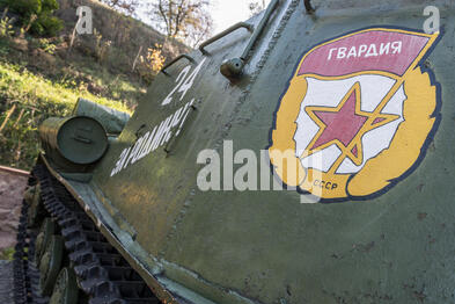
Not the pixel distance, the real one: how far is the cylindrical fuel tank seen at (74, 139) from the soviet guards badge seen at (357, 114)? 2.65 m.
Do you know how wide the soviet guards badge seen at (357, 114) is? 0.50 m.
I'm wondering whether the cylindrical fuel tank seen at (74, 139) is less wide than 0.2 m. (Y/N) N.
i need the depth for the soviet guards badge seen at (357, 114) 1.70 m.
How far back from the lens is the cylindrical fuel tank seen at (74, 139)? 3.77 m.
